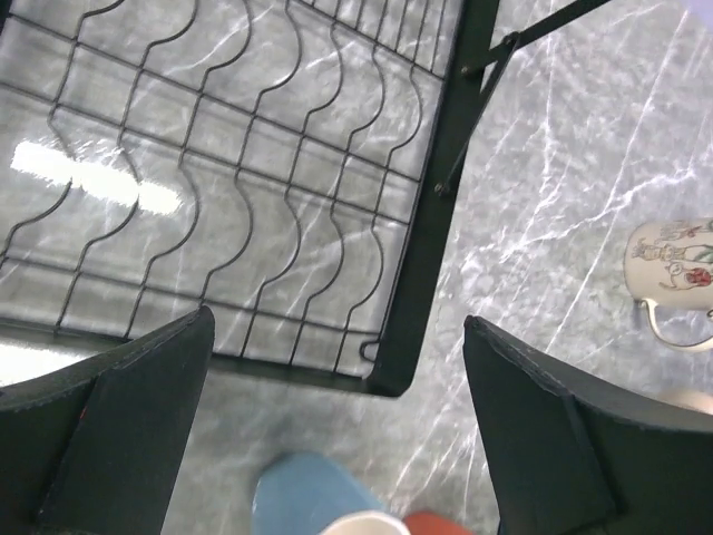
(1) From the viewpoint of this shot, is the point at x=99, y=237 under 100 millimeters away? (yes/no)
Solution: no
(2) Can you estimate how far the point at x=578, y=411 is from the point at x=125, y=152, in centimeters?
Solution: 29.2 centimeters
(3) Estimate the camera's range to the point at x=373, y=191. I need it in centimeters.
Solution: 35.7 centimeters
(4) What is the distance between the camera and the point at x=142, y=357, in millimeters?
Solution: 101 millimeters
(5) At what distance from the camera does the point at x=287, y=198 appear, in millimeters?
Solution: 326 millimeters
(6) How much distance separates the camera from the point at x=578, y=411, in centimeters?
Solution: 7.3 centimeters
